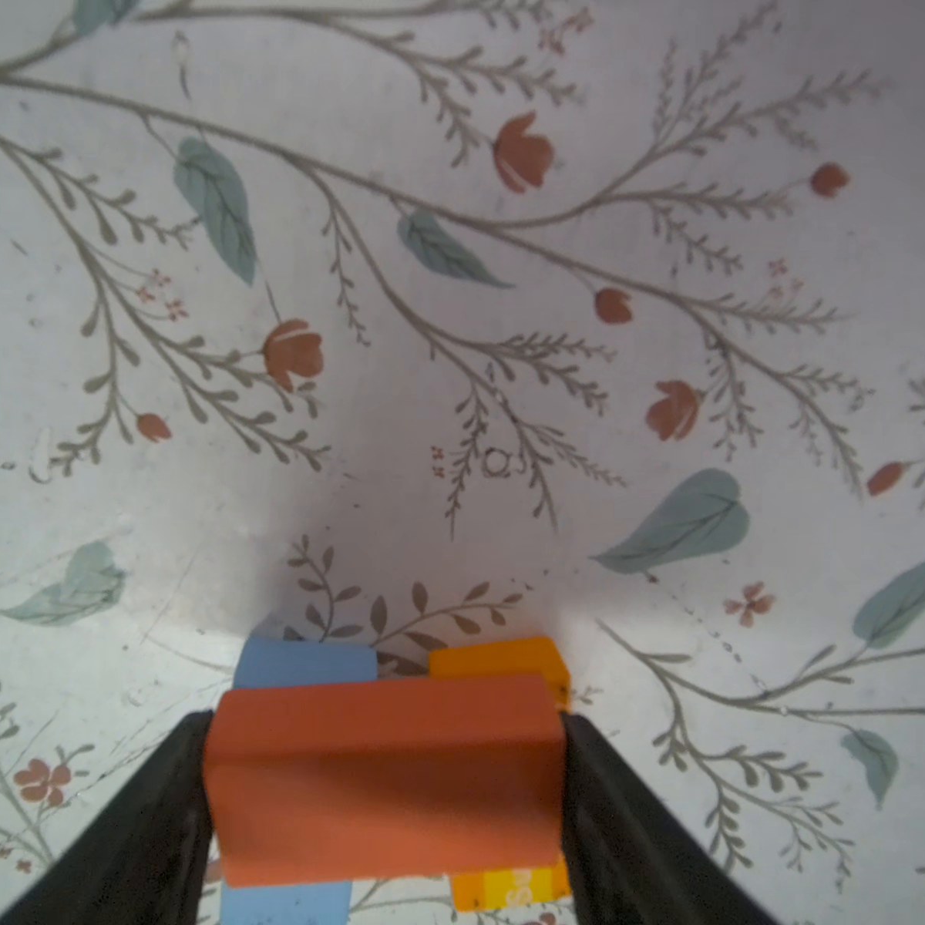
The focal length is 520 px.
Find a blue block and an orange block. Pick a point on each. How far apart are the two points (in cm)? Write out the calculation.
Blue block: at (277, 663), depth: about 10.7 cm
Orange block: at (385, 778), depth: about 8.5 cm
Difference across the image: about 2.4 cm
Depth difference = 10.7 - 8.5 = 2.2 cm
Distance = sqrt(difference across the image^2 + depth difference^2) = sqrt(2.4^2 + 2.2^2) = 3.3 cm
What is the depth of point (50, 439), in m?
0.100
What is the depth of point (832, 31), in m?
0.090
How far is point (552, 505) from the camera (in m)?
0.110
